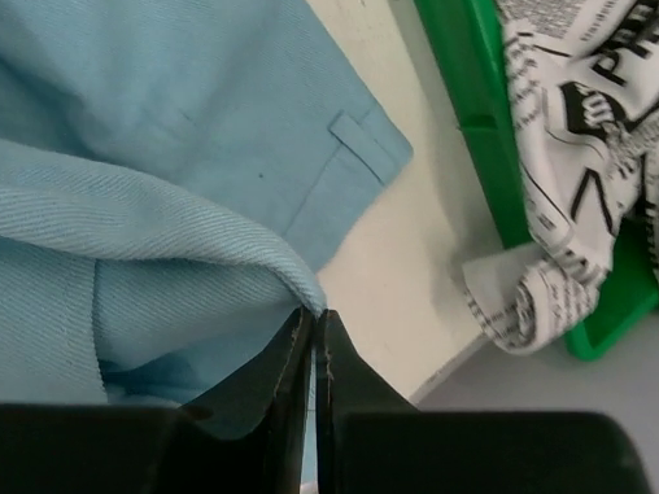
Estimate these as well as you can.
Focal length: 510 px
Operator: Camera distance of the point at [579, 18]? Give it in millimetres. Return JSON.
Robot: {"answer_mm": 268}
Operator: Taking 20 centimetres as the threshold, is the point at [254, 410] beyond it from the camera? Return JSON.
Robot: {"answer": false}
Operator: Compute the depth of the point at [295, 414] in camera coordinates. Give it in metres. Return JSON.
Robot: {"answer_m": 0.080}
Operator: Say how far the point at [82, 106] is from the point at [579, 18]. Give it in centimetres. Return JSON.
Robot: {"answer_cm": 24.8}
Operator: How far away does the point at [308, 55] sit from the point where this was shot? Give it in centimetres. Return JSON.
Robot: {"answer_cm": 26.2}
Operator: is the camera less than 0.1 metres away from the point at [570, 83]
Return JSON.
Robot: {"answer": false}
